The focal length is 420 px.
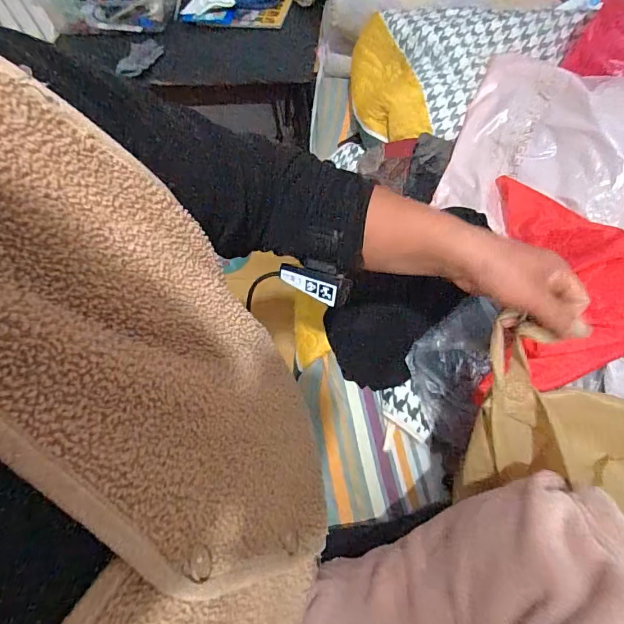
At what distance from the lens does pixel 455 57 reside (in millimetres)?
731

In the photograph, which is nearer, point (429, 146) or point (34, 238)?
point (34, 238)

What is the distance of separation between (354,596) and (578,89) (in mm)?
764

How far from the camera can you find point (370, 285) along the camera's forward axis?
2.057 feet

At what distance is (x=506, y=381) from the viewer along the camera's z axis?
1.280ft

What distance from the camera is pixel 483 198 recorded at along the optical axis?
665mm

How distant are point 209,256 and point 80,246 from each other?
0.075 m

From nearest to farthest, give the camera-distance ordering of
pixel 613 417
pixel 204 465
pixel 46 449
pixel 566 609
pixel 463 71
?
pixel 46 449 < pixel 204 465 < pixel 566 609 < pixel 613 417 < pixel 463 71

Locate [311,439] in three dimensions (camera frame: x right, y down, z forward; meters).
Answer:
(0.002, 0.096, 0.341)

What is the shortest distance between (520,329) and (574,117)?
0.486 metres

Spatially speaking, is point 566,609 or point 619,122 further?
point 619,122

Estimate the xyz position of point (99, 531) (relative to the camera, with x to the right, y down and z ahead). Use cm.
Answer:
(-7.8, 8.1, 17.8)

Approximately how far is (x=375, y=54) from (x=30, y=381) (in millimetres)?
916

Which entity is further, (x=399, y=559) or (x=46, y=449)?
(x=399, y=559)

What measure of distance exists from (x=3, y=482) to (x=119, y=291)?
7.8 cm

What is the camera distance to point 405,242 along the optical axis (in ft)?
1.180

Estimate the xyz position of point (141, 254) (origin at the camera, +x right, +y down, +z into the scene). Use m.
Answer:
(-0.078, -0.028, 0.206)

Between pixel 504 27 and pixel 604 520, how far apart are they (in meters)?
0.854

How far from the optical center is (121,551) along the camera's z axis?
0.184m

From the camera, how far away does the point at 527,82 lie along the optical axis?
672mm

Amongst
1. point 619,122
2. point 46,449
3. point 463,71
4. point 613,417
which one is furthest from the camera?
point 463,71

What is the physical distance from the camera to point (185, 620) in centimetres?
22.0

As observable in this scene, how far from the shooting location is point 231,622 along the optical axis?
0.250 metres
